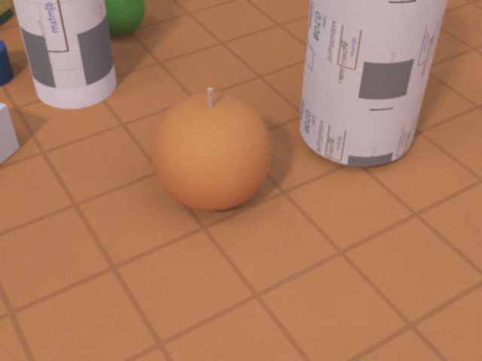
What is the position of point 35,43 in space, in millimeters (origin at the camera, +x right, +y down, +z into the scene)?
(-117, -78, 366)

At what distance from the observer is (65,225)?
0.323m

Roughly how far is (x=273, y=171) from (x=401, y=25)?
10.6cm

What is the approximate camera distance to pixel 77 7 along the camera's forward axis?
35.3 cm

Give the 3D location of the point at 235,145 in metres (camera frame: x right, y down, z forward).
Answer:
(-0.003, -0.016, 0.296)

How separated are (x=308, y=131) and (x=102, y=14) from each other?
13.8 centimetres

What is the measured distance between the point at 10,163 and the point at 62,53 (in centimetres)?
6.9

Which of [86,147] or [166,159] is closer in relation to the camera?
[166,159]

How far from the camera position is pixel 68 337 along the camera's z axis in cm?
27.5

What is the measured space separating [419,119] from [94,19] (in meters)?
0.201

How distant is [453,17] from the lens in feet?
1.577

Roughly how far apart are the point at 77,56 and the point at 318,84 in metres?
0.143

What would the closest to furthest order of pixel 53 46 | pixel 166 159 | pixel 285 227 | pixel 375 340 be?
pixel 375 340 < pixel 166 159 < pixel 285 227 < pixel 53 46

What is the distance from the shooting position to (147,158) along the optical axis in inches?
14.21

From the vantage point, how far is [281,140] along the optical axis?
37.4cm

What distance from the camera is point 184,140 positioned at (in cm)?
29.6

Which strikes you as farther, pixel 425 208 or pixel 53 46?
pixel 53 46

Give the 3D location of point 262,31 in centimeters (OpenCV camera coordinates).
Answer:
(1.6, -10.8, 46.3)

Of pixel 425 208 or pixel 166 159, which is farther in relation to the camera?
pixel 425 208

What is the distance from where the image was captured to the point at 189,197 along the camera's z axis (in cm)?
30.6

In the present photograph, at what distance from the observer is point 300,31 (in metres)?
0.464

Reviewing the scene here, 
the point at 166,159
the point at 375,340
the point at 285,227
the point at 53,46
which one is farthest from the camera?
the point at 53,46

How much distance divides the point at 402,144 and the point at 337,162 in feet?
0.120
